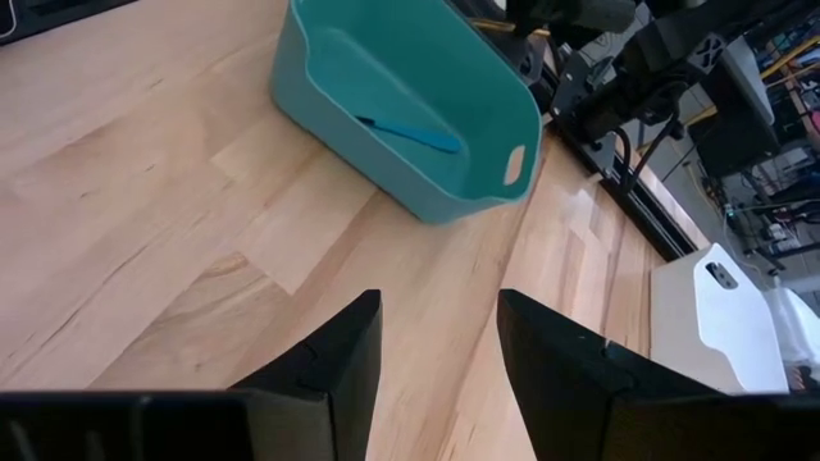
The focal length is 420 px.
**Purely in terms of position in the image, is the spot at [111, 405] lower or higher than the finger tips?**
lower

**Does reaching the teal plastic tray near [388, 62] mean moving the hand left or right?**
left

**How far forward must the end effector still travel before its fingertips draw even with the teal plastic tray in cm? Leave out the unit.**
31.7

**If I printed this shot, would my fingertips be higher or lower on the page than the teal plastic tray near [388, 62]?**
lower

